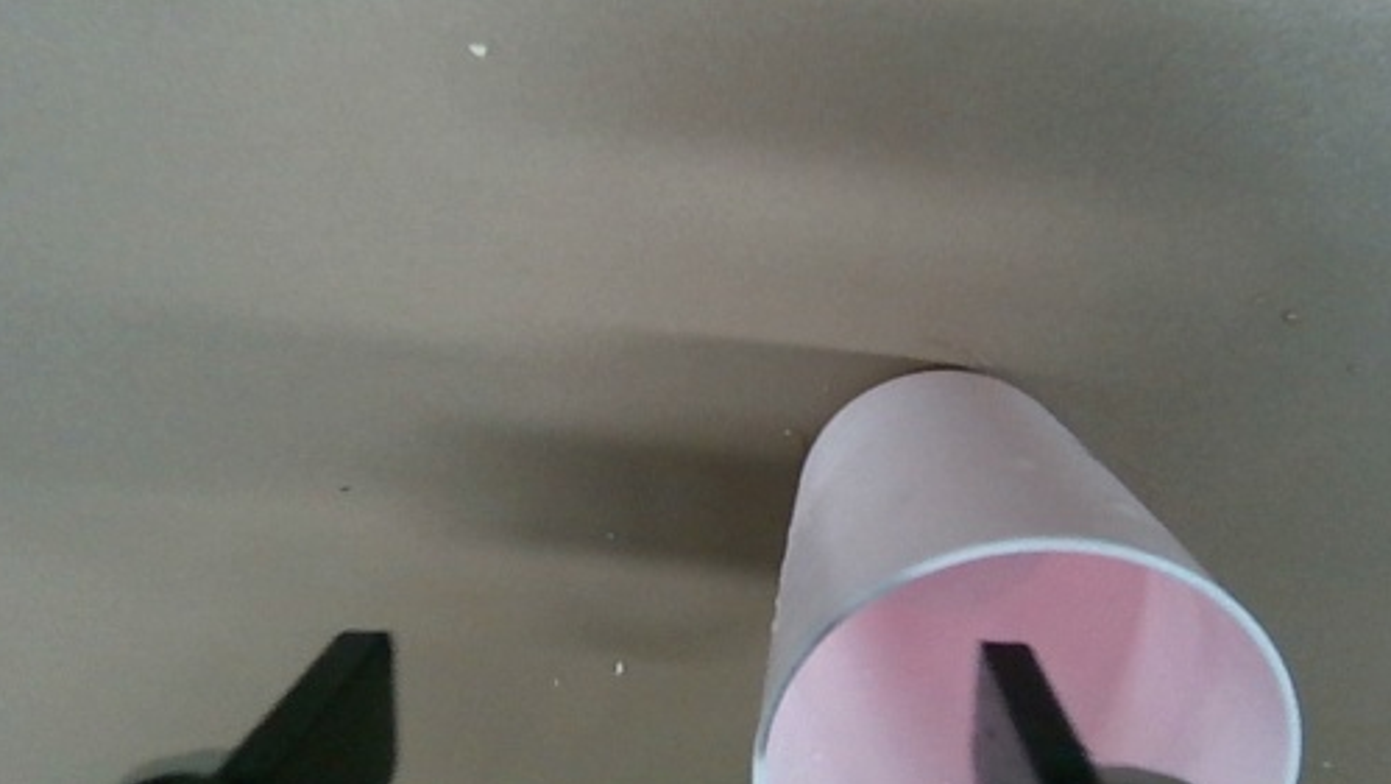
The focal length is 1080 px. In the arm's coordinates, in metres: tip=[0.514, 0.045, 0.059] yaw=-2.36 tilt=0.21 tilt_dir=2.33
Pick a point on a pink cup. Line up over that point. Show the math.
Pink cup: pixel (957, 523)
Where the gripper would land: (704, 498)
Error right in the picture: about 0.039 m
Error up in the picture: about 0.033 m (measured in the arm's xy plane; from this camera angle, the point appears below the landing spot)
Picture right, in the arm's axes = (cos(yaw), sin(yaw)) = (cos(-2.36), sin(-2.36)) = (-0.710, -0.704)
Picture up, in the arm's axes = (-sin(yaw), cos(yaw)) = (0.704, -0.710)
Move = error right * picture right + error up * picture up = 0.039 * (-0.710, -0.704) + 0.033 * (0.704, -0.710) = (-0.004, -0.051) m
New position = tip + move = (0.514, 0.045) + (-0.004, -0.051) = (0.510, -0.006) m
Distance to move = sqrt((-0.004)^2 + (-0.051)^2) = 0.051 m
Lined up already (within 0.02 m)? 0.051 >= 0.02, so no
